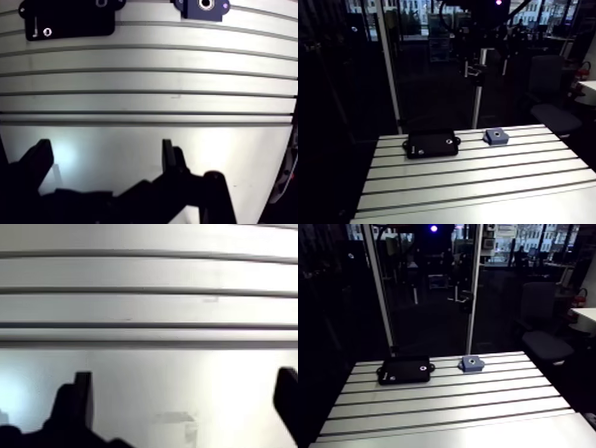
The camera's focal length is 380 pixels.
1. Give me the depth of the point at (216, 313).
0.528 m
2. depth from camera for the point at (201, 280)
0.506 m
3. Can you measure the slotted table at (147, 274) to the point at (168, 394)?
0.183 m
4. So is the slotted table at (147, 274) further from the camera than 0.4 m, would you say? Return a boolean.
true
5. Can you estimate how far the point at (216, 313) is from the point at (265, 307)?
0.076 m
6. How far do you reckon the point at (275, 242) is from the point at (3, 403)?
0.459 m
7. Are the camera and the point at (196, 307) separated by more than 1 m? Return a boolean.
false
